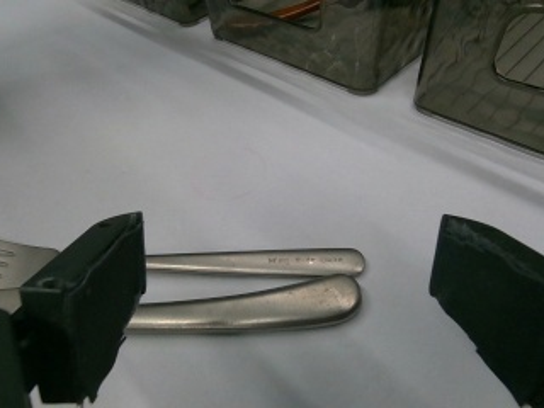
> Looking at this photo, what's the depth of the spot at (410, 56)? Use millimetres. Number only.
233
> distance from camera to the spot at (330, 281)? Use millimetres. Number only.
141
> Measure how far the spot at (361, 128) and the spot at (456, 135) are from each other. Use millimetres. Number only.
47
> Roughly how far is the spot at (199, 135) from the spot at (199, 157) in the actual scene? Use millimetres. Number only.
20
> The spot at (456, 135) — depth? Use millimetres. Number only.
192
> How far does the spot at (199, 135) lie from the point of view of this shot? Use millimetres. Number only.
214
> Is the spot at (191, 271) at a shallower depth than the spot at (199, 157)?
yes
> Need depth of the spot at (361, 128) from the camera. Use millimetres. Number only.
203
